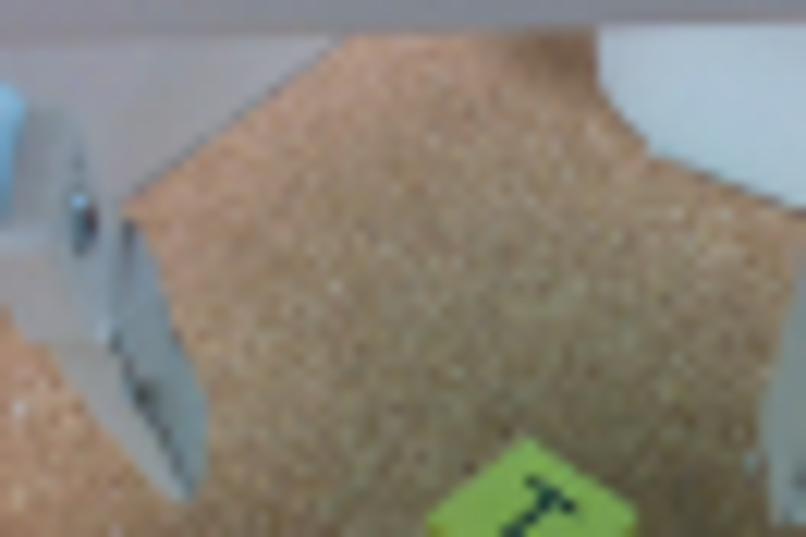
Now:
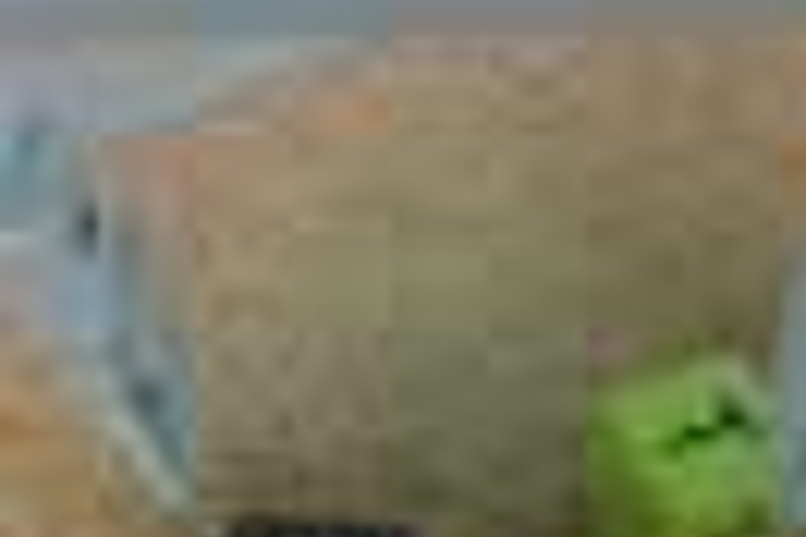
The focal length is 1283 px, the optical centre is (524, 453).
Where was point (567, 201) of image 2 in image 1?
[318, 338]
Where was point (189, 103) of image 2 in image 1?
out of view
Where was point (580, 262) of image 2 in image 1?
[348, 392]
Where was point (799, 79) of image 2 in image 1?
[486, 178]
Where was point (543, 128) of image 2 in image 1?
[271, 275]
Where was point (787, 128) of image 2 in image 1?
[491, 224]
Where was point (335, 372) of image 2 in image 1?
out of view
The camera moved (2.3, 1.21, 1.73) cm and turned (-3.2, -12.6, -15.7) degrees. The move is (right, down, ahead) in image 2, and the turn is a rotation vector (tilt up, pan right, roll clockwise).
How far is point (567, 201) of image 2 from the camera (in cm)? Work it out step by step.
Same point in image 1: (318, 338)
Lens distortion: small
With the camera's turn undone = (318, 338) rotated by (3.2, 12.6, 15.7) degrees = (647, 254)
Disparity in x = 647 - 567 = 80 px
Pixels from centre = 647 - 524 = 123 px
Depth = (focal length × move right - pixels from centre × move ahead) / disparity = (1283 × 2.3 - 123 × 1.73) / 80 = (2950.9 - 212.79) / 80 = 2738.11 / 80 = 34.2 cm
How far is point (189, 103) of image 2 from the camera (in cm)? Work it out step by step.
Same point in image 1: out of view, so can't triangulate
Estimated depth ≈ 35.7 cm
